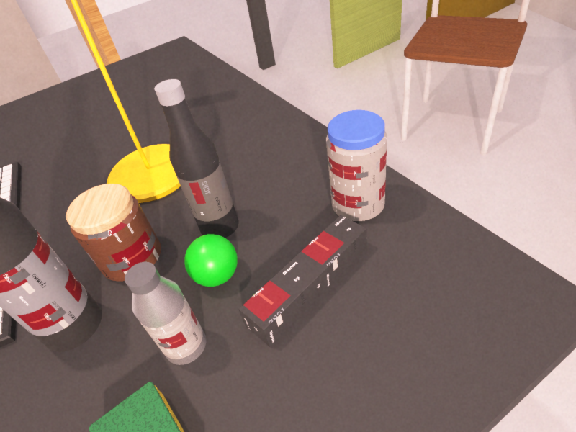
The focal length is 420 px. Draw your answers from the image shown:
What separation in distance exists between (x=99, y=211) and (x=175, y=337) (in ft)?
0.641

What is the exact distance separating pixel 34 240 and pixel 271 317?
0.262 m

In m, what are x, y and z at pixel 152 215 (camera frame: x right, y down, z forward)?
(-0.219, -0.001, 0.670)

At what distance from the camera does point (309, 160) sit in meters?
0.715

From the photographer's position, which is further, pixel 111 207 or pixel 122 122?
pixel 122 122

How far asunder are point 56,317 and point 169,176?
0.997 ft

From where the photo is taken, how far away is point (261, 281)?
1.793ft

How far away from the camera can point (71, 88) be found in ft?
3.472

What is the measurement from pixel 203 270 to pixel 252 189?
0.693 feet

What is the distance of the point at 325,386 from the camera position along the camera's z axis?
43.9 centimetres

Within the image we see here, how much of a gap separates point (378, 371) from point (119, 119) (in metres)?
0.761

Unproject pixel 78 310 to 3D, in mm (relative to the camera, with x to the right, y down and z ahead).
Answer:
(-251, 113, 496)

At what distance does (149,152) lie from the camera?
769mm

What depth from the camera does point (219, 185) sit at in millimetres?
555

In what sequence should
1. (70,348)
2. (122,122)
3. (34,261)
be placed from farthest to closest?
(122,122)
(70,348)
(34,261)

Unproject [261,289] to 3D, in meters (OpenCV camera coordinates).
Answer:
(-0.032, 0.087, 0.489)

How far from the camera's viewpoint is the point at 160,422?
15.84 inches

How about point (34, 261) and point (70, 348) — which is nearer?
point (34, 261)

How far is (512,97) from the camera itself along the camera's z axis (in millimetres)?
2243

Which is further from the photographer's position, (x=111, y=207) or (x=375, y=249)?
(x=375, y=249)

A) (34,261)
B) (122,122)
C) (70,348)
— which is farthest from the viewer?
(122,122)

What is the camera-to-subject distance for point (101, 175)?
770 mm

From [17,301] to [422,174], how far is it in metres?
1.751
